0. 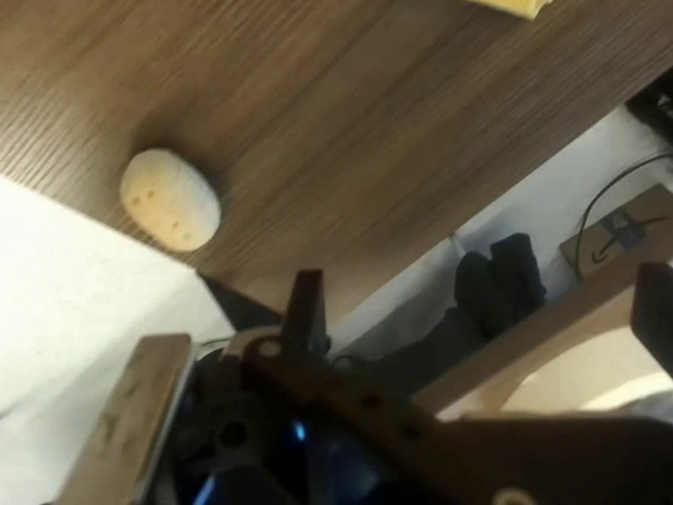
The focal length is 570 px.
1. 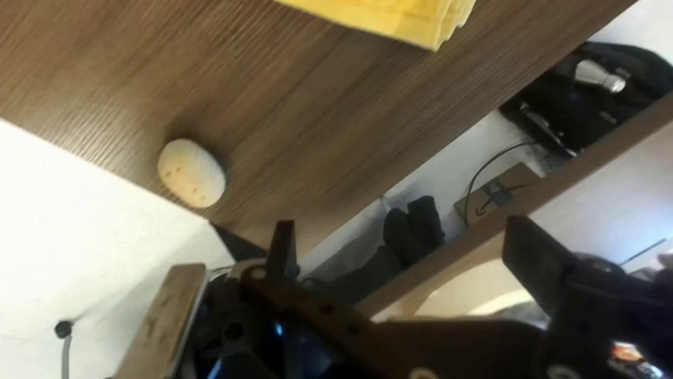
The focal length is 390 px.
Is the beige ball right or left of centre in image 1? left
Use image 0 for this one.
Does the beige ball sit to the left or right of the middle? left
